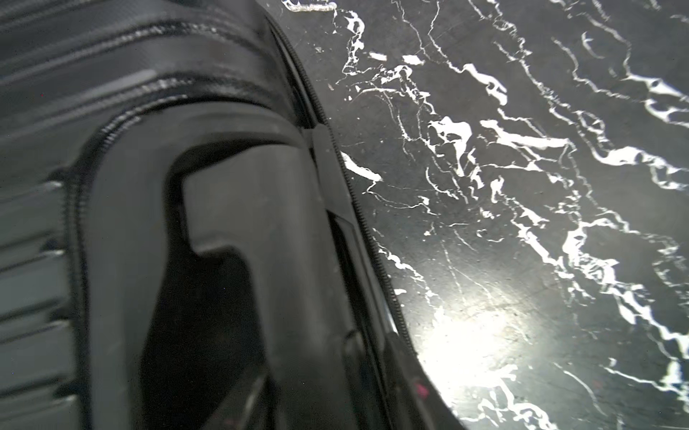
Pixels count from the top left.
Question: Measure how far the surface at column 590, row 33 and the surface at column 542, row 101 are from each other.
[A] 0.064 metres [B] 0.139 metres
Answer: A

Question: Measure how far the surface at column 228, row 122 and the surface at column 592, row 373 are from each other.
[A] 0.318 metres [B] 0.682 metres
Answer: A

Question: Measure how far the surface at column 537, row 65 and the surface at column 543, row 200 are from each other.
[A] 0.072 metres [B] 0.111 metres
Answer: B

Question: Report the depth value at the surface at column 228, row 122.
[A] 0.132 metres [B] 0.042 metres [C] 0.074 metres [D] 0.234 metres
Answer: C

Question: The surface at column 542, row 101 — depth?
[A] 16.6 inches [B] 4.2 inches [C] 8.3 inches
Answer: C

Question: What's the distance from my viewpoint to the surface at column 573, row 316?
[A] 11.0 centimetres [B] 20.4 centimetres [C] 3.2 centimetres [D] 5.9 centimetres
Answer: B

